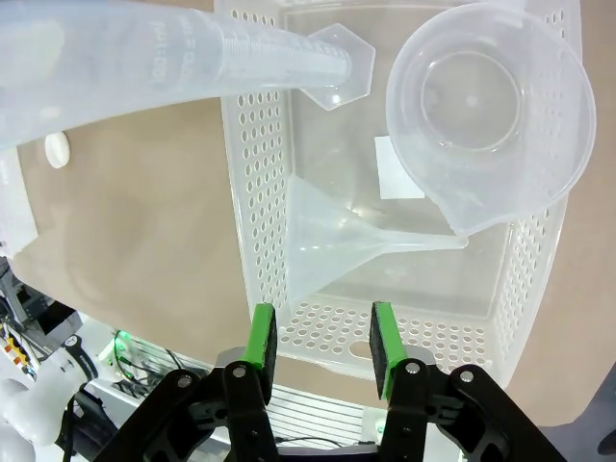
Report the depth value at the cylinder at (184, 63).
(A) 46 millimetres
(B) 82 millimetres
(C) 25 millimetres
B
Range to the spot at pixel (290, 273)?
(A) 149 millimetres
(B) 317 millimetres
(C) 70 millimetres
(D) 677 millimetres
B
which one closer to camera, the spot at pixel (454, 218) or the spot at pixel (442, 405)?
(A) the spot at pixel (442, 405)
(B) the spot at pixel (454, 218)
A
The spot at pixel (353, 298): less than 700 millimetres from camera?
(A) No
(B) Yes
B
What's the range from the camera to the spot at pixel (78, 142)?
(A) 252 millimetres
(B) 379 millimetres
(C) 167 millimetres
B
